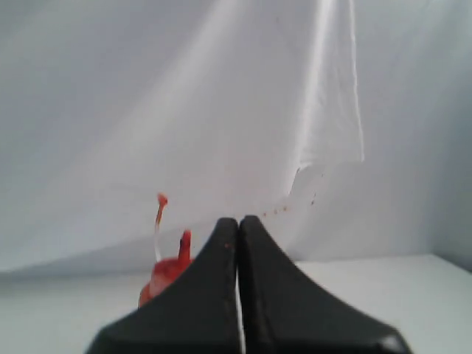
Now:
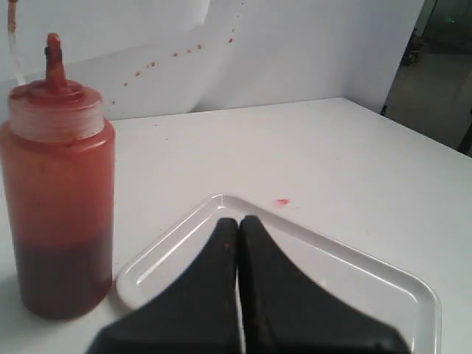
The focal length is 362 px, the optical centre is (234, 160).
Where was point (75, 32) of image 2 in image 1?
[190, 202]
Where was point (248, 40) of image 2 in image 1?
[329, 202]
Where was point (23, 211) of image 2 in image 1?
out of view
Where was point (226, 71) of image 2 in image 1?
[309, 229]
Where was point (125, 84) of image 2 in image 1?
hidden
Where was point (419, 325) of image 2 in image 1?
out of view
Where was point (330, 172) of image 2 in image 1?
[418, 342]
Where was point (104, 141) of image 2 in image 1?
hidden
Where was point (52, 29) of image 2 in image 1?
[174, 201]
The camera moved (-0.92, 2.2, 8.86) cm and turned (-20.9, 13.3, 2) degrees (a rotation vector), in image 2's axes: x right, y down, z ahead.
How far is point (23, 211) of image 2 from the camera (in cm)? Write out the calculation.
In image 1: out of view, so can't triangulate
Depth ≈ 23.1 cm
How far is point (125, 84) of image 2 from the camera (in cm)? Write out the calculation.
In image 1: hidden, so can't triangulate
Depth ≈ 56.5 cm
